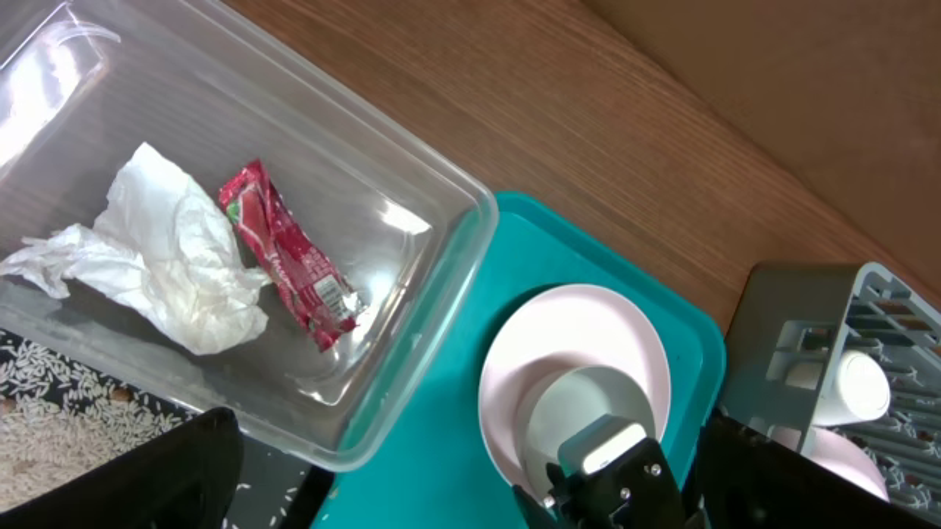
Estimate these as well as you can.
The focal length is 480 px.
Q1. How far sideways must you move the gripper to be aligned with the red wrapper @ x=318, y=296, in cm?
A1. Left by 10.4 cm

Q2. Would the hand remain short of the round plate @ x=580, y=328 following a 18 cm forward move along its axis?
A2. Yes

Q3. Quick check: fingertips to the red wrapper @ x=318, y=296, along the approach axis, how far, in cm?
A3. 20.8 cm

Q4. How much reach is still needed along the approach axis to get level with the white napkin @ x=155, y=256, in cm?
A4. 18.7 cm

Q5. Does aligning the hand with the white napkin @ x=155, y=256 involve moving right?
A5. No

Q6. Figure out whether the round plate @ x=580, y=328 lies left or right of the hand.
A6. Right

